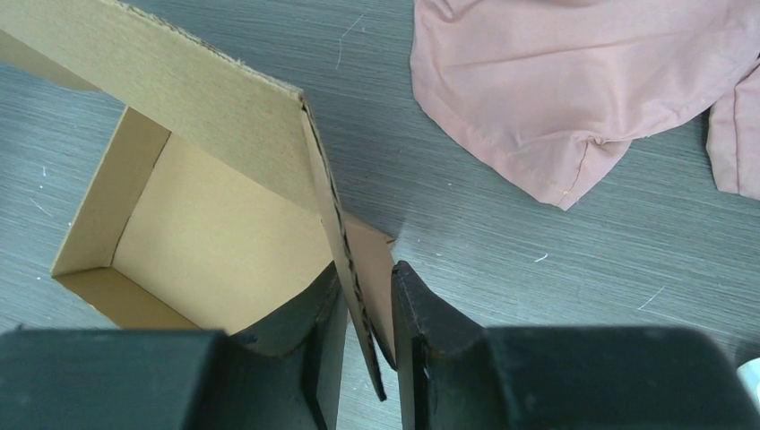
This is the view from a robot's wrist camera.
The left-right offset of the paper box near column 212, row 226 with respect to the end effector is 16 cm to the left.
The forward offset of the paper box from the gripper's fingertips along the gripper's pointing direction is 16 cm.
